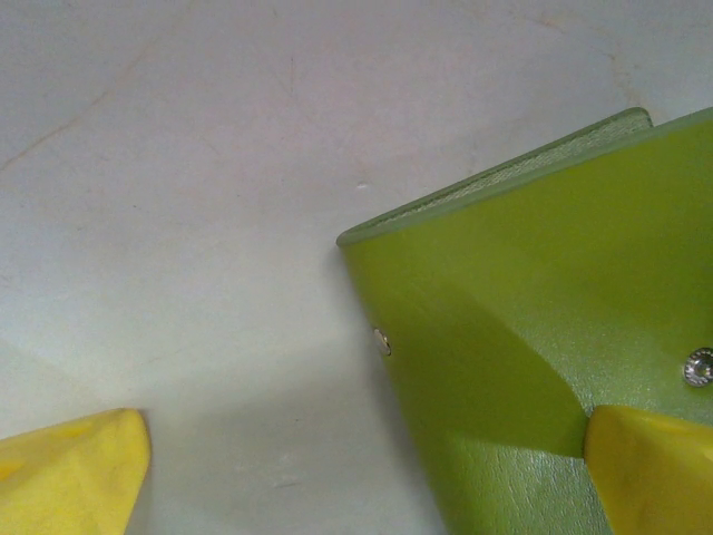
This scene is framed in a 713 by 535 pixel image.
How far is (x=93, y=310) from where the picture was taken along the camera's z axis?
0.294ft

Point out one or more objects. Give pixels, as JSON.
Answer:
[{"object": "silver snap stud", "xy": [700, 366]}]

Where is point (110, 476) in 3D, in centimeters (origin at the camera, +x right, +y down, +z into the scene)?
(-4.7, 4.0, 8.3)

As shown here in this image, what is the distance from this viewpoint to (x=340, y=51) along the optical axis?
88mm

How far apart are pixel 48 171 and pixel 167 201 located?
2.3cm

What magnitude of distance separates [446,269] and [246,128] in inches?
1.91

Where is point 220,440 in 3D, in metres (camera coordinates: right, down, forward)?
(-0.030, 0.039, 0.097)

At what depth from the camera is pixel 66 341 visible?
0.09 metres

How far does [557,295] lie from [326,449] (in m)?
0.06

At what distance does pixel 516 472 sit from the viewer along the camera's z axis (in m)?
0.09

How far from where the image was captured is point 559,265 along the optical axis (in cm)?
8.4

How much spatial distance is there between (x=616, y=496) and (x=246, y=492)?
0.08 meters

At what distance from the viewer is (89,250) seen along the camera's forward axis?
3.46 inches

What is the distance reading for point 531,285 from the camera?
83 millimetres

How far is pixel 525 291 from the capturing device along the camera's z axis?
0.08m
